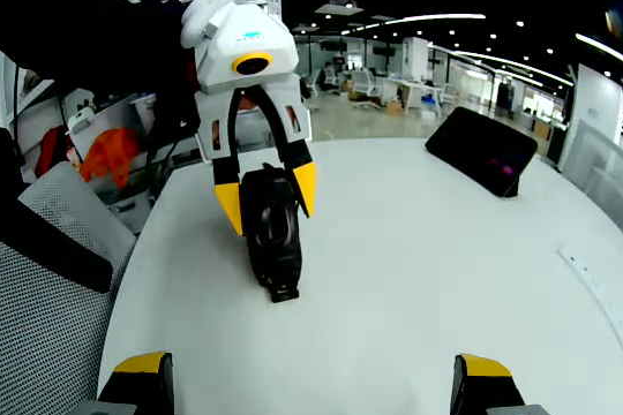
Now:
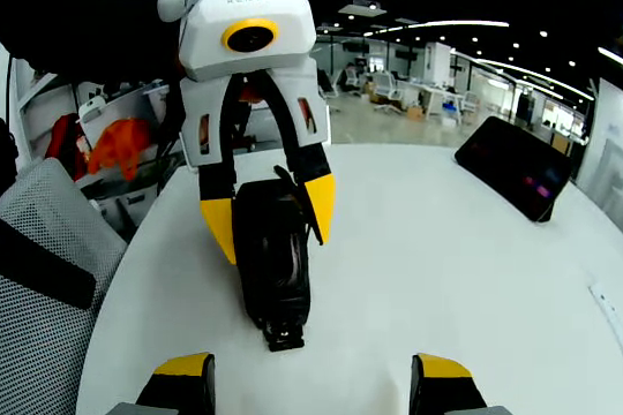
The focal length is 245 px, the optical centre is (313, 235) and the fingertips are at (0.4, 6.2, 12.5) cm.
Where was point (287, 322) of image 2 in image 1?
[283, 277]
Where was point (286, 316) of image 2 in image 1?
[283, 273]
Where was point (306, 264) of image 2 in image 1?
[297, 230]
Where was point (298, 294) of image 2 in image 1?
[291, 252]
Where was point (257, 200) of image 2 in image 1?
[259, 182]
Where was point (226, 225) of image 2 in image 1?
[235, 203]
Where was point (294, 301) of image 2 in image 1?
[288, 259]
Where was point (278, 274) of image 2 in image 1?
[276, 237]
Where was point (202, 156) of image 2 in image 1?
[215, 151]
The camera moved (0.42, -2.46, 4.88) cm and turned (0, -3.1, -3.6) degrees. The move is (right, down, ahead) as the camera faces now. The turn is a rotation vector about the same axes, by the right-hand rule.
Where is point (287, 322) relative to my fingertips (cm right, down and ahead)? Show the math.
Match in image 1: (283, 277)
Lens distortion: too large to triangulate
Estimated depth ≈ 15.6 cm
Right of the camera ≈ -1.7 cm
Down from the camera ≈ 5.8 cm
Offset = (right, down, depth) - fingertips = (-1.7, 5.8, 15.6) - (0.4, 6.2, 12.5) = (-2.1, -0.4, 3.1) cm
Between the fingers? no
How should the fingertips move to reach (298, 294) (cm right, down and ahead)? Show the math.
Match in image 1: (291, 252)
Lens distortion: small
With the camera's turn undone = (291, 252) rotated by (0, 3.1, 3.6) degrees = (303, 251)
Disparity in y = 251 - 294 = -43 px
Pixels from centre = 251 - 235 = 16 px
Depth = (focal length × move down - pixels from centre × move ahead) / disparity = (245 × (-2.46) - 16 × 4.88) / (-43) = (-602.7 - 78.08) / (-43) = -680.78 / (-43) = 15.8 cm
Right of the camera = (x - centre x) × depth / focal length = (298 - 313) × 15.8 / 245 = -1.0 cm
Down from the camera = (y - centre y) × depth / focal length = (294 - 235) × 15.8 / 245 = 3.8 cm
Offset = (right, down, depth) - fingertips = (-1.0, 3.8, 15.8) - (0.4, 6.2, 12.5) = (-1.4, -2.4, 3.3) cm
Between the fingers? no
